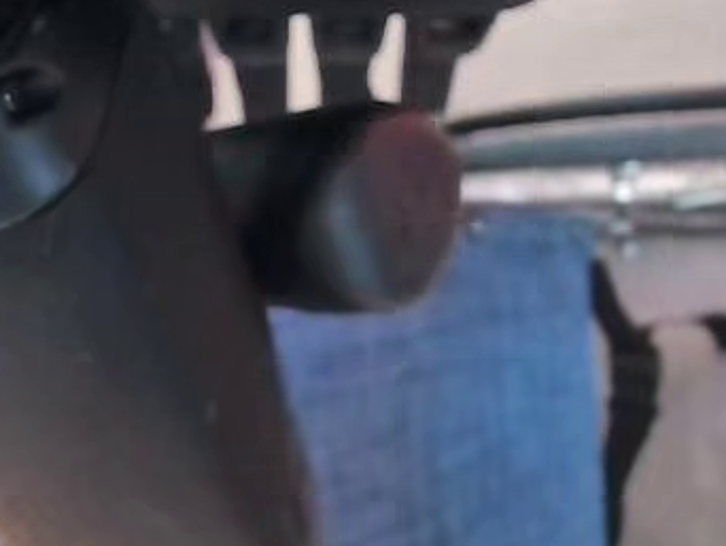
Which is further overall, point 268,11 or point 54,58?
point 268,11

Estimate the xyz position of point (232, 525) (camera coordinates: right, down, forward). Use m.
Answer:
(-0.016, 0.031, 0.081)

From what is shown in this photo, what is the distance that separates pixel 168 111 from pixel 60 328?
2.5cm

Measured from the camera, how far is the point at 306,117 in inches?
3.62

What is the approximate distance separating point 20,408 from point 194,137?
1.38 inches

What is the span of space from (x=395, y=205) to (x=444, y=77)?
49 mm

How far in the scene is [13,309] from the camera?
0.195ft

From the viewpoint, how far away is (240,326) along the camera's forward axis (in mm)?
75

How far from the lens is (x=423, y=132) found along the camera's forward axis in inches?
3.75

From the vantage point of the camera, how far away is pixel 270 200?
87mm

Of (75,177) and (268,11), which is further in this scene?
(268,11)

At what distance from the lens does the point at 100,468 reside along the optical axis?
7.2 cm

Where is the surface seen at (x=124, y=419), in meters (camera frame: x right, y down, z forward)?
(-0.026, 0.016, 0.069)

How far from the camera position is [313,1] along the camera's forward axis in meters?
0.077

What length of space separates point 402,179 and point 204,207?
33 millimetres

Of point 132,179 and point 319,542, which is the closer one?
point 132,179

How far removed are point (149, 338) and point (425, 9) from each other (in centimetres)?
5.4

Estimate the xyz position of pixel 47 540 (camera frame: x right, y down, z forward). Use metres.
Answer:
(-0.039, 0.033, 0.078)

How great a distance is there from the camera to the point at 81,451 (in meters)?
0.070

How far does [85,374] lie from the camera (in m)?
0.065
